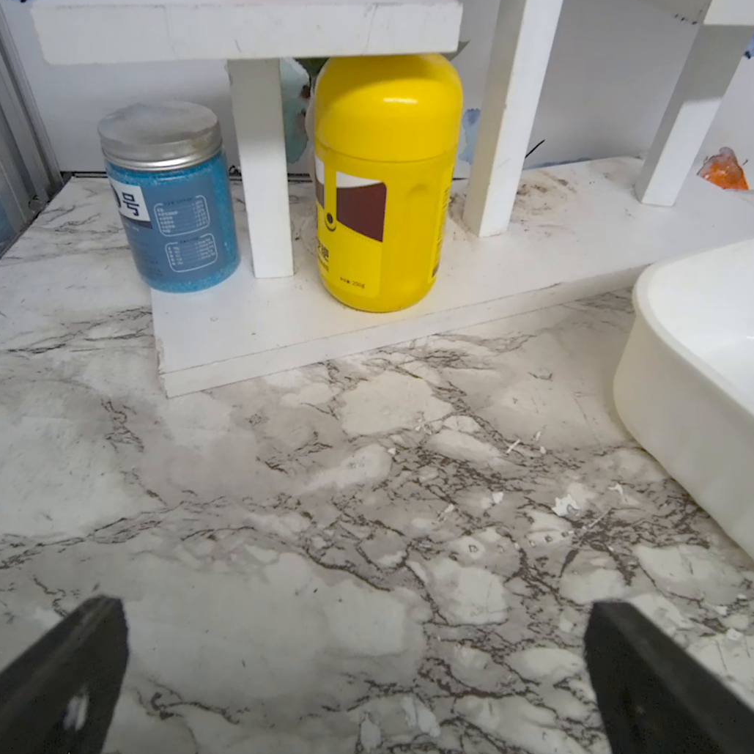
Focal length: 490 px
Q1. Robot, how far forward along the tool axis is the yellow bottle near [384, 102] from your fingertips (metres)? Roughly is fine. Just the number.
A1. 0.17

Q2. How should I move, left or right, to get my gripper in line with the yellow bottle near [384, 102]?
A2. right

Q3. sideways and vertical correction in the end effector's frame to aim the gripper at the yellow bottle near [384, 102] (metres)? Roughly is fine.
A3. right 0.01; up 0.08

